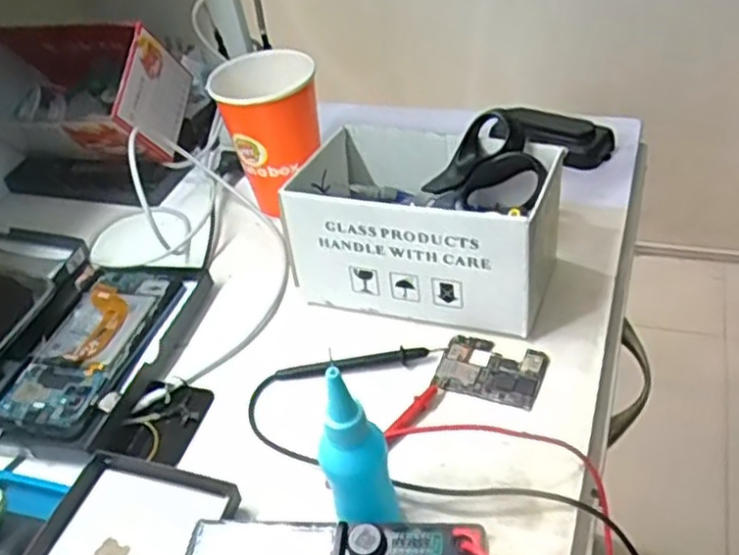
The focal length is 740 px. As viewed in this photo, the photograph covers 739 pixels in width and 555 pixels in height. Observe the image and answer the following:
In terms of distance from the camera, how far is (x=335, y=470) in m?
0.367

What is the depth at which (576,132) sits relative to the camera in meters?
0.648

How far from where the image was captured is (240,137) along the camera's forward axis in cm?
60.6

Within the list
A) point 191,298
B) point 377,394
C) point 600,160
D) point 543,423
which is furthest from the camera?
point 600,160

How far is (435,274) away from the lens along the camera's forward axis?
0.497m

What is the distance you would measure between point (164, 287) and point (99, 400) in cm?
11.5

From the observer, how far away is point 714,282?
61.35 inches

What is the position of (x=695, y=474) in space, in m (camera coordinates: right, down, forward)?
(0.586, 0.353, 1.325)

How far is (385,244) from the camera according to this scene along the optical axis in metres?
0.499

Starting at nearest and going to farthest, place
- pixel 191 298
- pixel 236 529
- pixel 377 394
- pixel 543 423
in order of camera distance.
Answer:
pixel 236 529, pixel 543 423, pixel 377 394, pixel 191 298

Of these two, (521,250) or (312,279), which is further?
(312,279)

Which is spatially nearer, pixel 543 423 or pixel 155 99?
pixel 543 423

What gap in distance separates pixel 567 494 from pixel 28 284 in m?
0.415

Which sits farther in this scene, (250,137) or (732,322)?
(732,322)

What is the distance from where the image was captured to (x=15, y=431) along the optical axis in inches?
19.48

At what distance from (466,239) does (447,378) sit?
0.305 feet

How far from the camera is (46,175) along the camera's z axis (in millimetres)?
757

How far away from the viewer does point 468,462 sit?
436 millimetres

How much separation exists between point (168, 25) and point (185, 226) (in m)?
0.267

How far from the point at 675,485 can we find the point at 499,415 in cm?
100.1

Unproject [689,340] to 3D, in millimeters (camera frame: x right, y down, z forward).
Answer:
(639, 126, 1471)

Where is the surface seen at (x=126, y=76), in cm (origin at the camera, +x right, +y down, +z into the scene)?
(-21.7, -17.9, 65.8)

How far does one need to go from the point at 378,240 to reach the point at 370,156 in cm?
11.2
